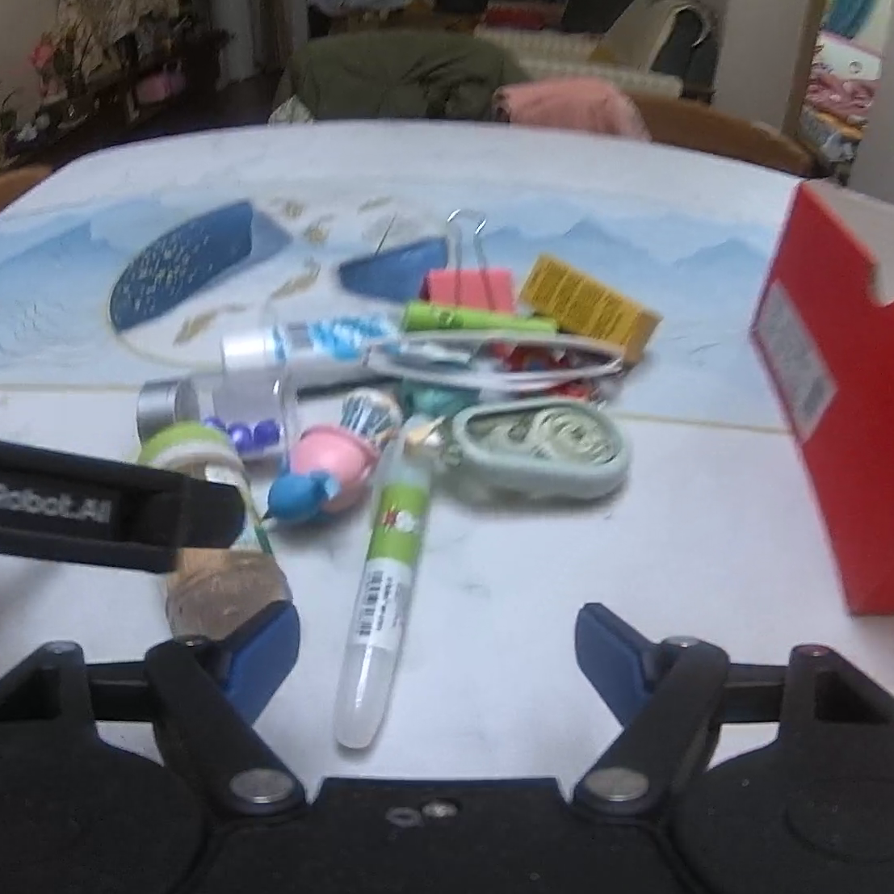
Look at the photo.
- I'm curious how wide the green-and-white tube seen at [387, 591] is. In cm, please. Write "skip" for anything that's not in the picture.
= 1.9
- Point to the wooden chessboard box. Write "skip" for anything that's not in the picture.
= skip
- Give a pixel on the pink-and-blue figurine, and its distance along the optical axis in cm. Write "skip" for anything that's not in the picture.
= [325, 479], 22.8 centimeters
